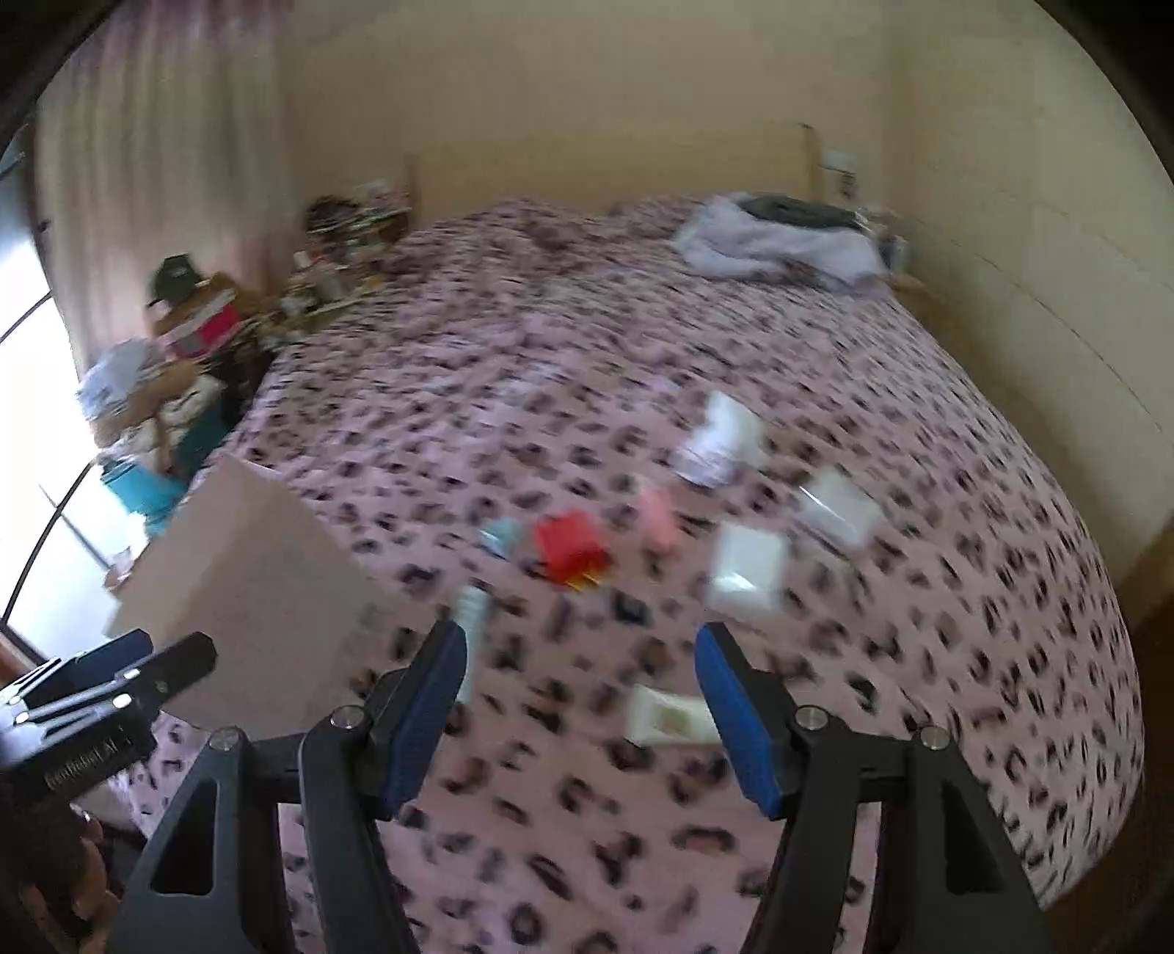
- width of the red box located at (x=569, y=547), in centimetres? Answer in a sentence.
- The span of the red box located at (x=569, y=547) from edge to edge is 6.0 centimetres.
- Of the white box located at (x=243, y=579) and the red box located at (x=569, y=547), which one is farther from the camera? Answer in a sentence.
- When the red box located at (x=569, y=547) and the white box located at (x=243, y=579) are compared by camera distance, the farther is the red box.
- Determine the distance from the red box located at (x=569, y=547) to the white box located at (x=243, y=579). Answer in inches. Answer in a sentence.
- The distance of the red box located at (x=569, y=547) from the white box located at (x=243, y=579) is about 10.5 inches.
